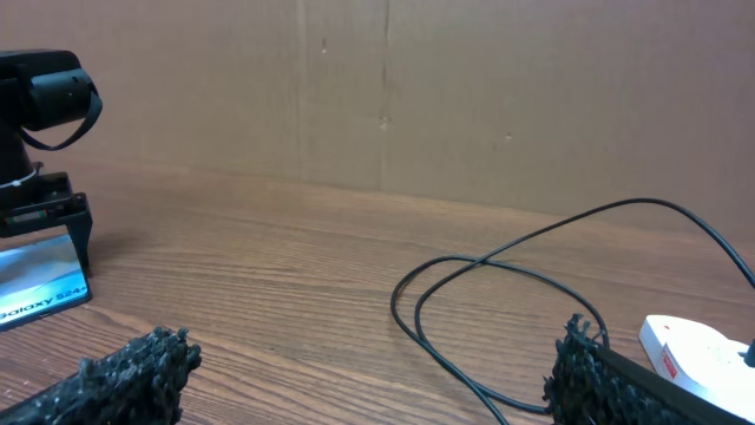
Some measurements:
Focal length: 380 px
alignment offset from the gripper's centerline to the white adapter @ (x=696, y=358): 0.252 meters right and 0.157 meters down
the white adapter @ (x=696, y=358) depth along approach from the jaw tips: 0.153 meters
